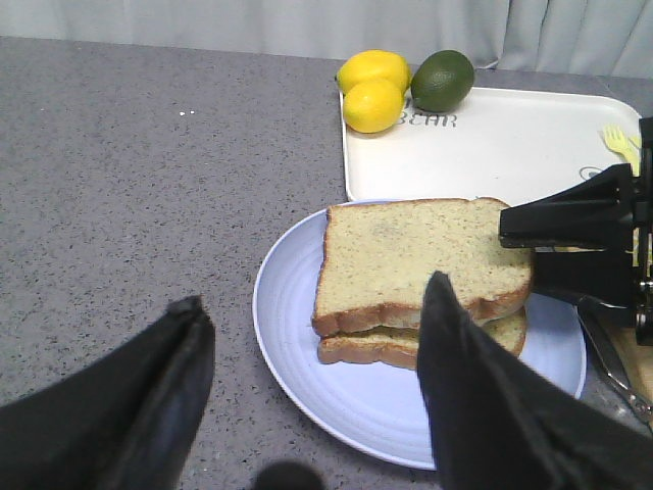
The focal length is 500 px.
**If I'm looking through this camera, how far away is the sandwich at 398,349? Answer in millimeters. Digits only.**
327

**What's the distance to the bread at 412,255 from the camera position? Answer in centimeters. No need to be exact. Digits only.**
34

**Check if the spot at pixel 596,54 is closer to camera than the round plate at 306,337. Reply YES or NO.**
NO.

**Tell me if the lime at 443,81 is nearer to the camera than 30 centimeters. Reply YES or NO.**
NO.

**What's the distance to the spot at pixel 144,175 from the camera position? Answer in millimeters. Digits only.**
477

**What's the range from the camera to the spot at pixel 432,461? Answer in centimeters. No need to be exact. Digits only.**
27

